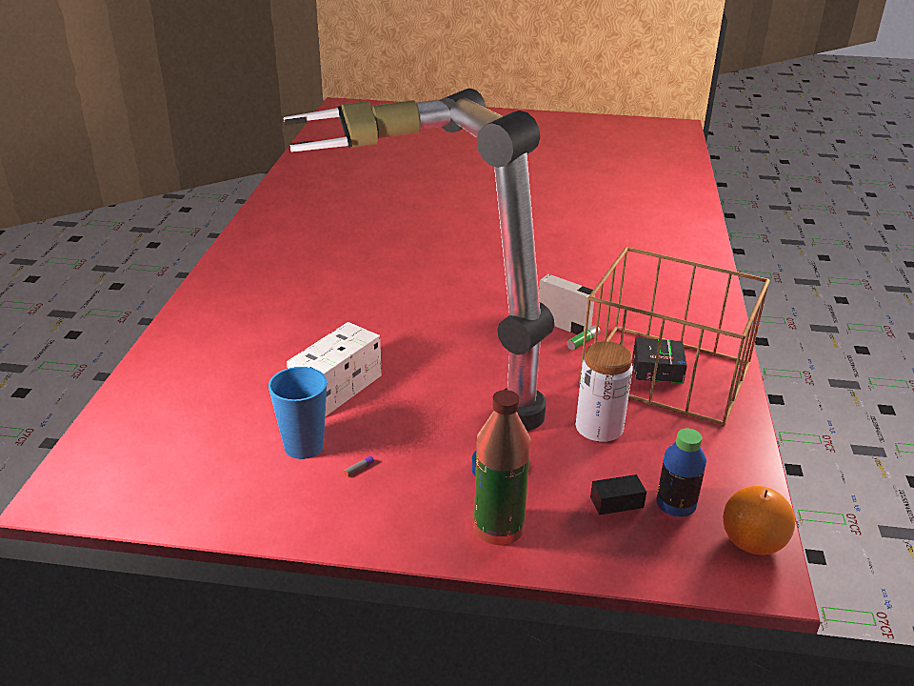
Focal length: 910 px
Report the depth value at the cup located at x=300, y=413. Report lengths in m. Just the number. 1.20
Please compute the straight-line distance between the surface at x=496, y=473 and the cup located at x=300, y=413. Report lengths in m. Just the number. 0.29
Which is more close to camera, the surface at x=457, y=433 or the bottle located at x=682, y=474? bottle located at x=682, y=474
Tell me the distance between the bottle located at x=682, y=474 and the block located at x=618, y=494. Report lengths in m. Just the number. 0.08
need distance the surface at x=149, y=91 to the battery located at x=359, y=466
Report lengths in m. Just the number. 2.54
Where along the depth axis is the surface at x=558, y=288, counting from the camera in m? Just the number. 1.50
